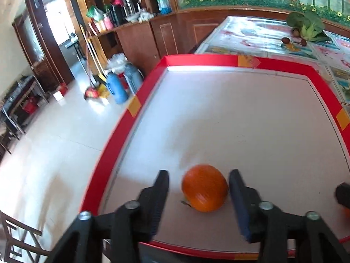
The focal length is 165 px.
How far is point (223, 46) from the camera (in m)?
0.34
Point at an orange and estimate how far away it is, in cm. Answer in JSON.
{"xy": [204, 188], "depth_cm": 10.2}
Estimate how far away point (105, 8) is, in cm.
125.8
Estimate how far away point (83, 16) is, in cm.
114.9
